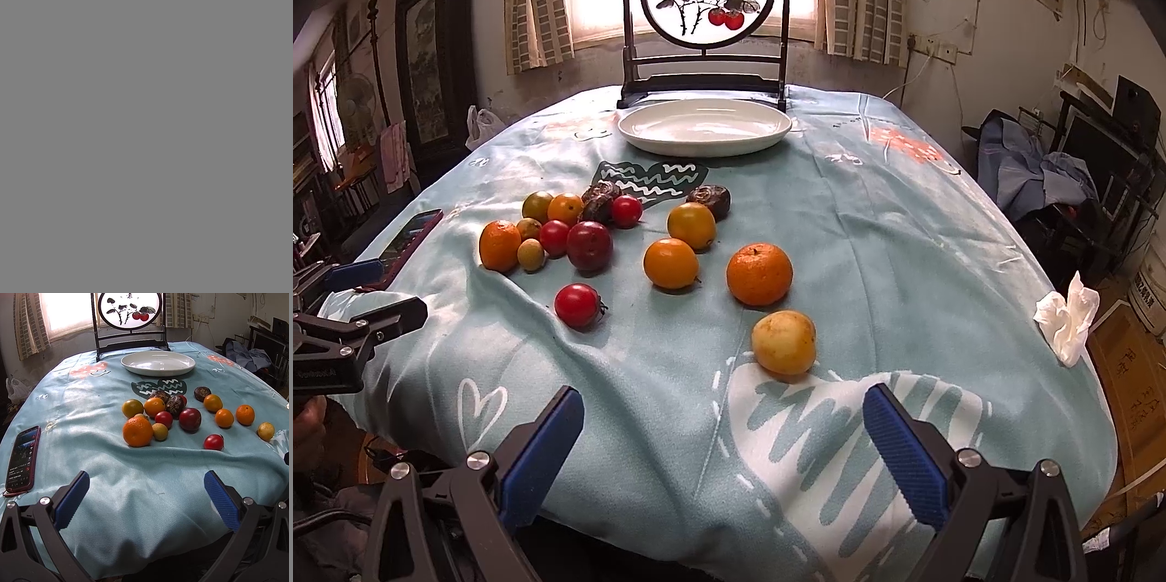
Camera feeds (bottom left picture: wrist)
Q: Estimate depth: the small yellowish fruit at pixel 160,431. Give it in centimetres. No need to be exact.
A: 22
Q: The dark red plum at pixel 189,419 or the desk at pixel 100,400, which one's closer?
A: dark red plum
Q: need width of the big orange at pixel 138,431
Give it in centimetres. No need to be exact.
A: 4
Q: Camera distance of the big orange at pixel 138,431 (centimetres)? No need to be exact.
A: 20
